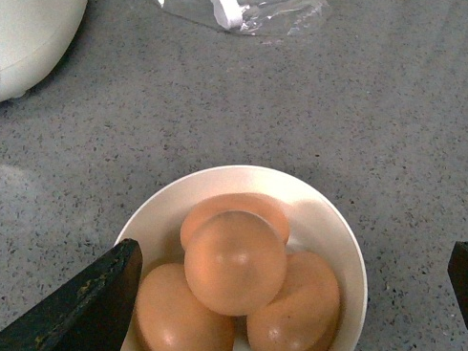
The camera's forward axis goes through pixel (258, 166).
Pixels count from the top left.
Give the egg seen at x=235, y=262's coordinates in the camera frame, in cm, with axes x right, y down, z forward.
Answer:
(-0.9, 3.5, 14.1)
